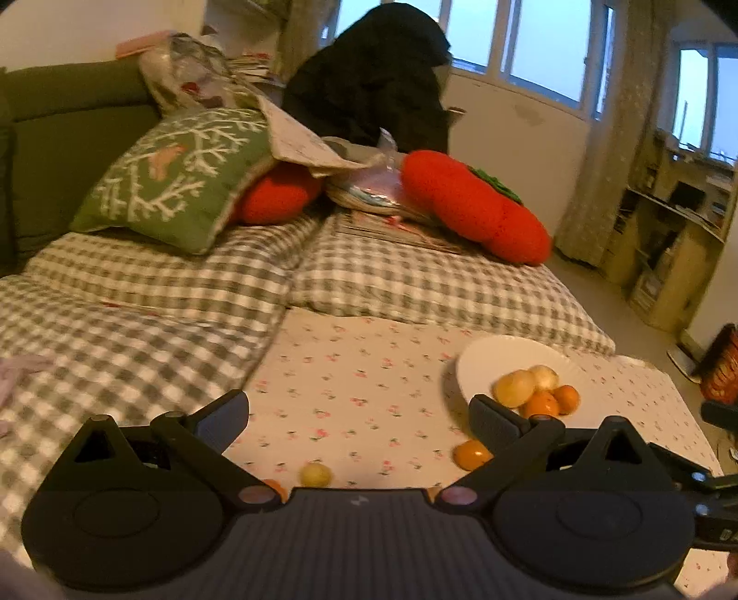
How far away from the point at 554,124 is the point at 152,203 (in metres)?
2.478

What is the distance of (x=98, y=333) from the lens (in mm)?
299

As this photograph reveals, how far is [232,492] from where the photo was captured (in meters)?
0.060

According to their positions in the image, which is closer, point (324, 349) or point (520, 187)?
point (324, 349)

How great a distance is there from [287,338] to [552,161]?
2.386m

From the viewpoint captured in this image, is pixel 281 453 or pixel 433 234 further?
pixel 433 234

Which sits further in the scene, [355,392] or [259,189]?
[259,189]

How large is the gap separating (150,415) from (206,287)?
0.694 feet

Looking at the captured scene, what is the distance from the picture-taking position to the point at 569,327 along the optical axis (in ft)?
1.717

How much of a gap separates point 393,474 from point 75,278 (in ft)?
1.803

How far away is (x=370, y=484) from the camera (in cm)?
29.1

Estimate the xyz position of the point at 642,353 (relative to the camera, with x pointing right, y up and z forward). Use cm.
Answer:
(139.2, -18.4, 124.9)

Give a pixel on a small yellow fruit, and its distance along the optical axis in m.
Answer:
(316, 473), 0.275 m

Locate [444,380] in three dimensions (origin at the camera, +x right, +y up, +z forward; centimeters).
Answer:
(11.0, -8.1, 42.5)

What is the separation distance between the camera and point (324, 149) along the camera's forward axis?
60.3 centimetres

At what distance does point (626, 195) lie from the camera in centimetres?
177.1

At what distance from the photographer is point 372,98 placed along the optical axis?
1.050 m

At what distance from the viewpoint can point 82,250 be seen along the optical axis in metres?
0.454
